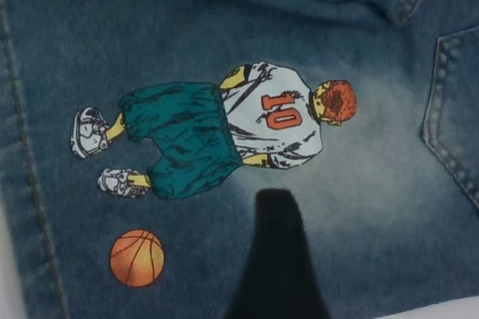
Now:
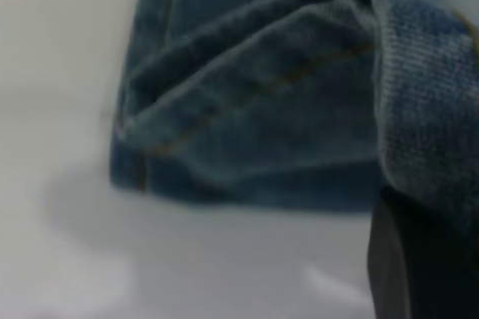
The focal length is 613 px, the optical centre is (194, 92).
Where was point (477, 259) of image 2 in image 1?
on the gripper
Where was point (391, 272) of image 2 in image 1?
on the gripper
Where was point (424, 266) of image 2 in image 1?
on the gripper
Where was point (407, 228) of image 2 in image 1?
on the gripper
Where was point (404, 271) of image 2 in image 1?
on the gripper
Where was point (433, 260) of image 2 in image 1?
on the gripper
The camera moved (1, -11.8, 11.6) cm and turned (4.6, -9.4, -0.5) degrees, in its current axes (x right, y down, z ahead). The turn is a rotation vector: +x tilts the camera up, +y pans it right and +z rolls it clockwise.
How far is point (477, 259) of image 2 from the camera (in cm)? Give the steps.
Match in image 1: it moves with the camera, so can't triangulate
Estimated depth: about 9.8 cm
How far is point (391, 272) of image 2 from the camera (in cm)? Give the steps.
Match in image 1: it moves with the camera, so can't triangulate
Estimated depth: about 10.9 cm
